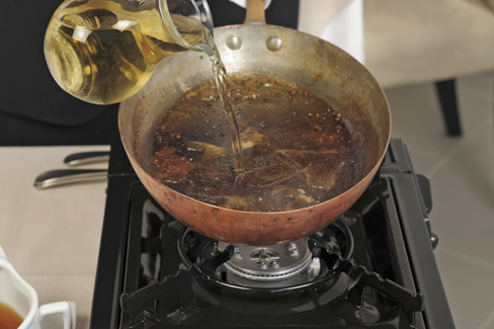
The copper pan at (286, 67) and the gas burner at (272, 261) sit about 23.6 cm from each other.
In real life, the gas burner at (272, 261) is about 14.4 cm long.
By my estimate, the gas burner at (272, 261) is 110.0 cm from the camera.
